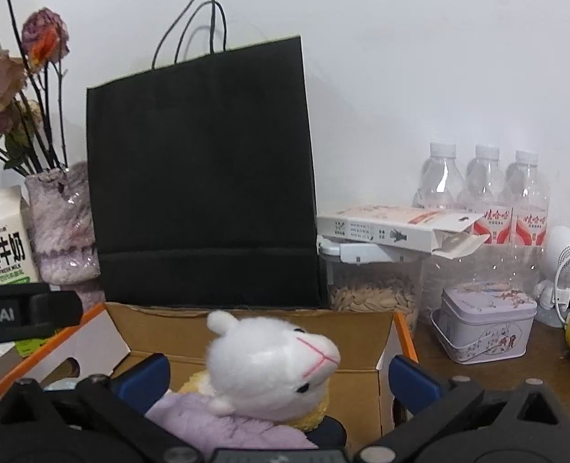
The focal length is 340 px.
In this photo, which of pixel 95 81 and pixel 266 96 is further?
pixel 95 81

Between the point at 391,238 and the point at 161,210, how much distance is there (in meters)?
0.232

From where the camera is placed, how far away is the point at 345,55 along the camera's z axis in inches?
14.99

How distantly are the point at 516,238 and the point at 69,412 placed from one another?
0.455 metres

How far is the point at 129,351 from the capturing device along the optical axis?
361mm

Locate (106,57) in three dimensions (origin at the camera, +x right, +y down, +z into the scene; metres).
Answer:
(-0.267, -0.277, 0.413)

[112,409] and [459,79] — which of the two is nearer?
[112,409]

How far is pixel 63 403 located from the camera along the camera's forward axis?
0.066 meters

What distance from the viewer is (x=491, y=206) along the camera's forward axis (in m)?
0.355

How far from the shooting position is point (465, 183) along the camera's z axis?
0.381 metres

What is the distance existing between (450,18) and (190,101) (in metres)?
0.354

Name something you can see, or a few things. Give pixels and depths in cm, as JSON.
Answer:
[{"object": "tin", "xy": [487, 323], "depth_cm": 29.1}, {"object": "seed jar", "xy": [374, 291], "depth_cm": 34.3}]

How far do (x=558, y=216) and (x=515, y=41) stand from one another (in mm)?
263

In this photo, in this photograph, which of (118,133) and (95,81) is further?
(95,81)

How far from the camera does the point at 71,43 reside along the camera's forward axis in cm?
41.1

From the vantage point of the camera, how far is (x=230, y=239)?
0.331 metres

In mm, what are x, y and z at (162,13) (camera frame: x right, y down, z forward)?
(-172, -324, 390)

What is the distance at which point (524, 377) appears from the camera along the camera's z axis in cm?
26.1
